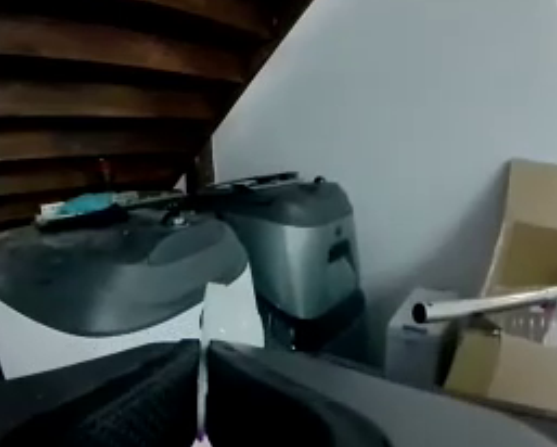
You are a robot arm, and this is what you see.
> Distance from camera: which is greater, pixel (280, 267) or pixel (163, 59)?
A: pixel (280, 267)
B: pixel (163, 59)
B
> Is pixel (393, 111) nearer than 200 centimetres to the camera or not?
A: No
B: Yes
B
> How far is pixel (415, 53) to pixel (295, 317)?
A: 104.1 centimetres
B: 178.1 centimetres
A
